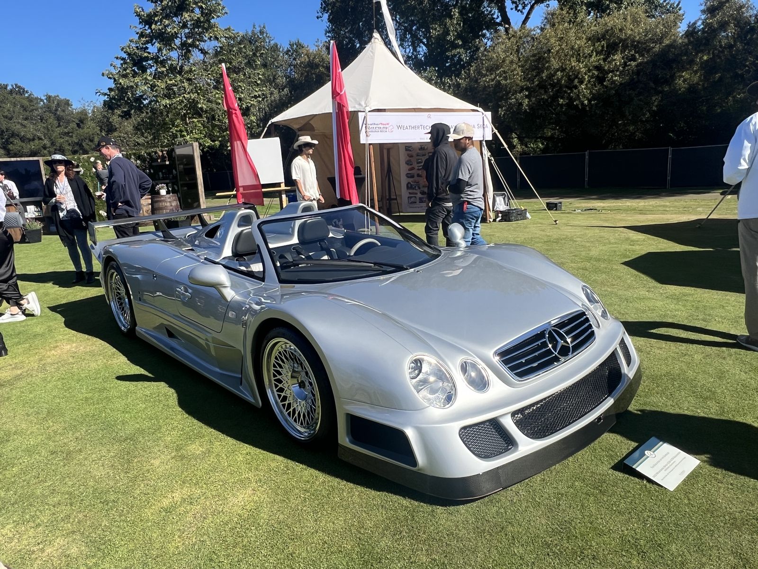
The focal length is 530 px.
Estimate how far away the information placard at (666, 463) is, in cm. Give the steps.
Opposite edges: (624, 461), (699, 462)
Physical size ~ 36.6 cm
Size in the image = sqrt((699 - 624)**2 + (462 - 461)**2) = 75 px
Distance from the camera = focal length * physical size / size in the image = 530 * 36.6 / 75 = 258.6 cm
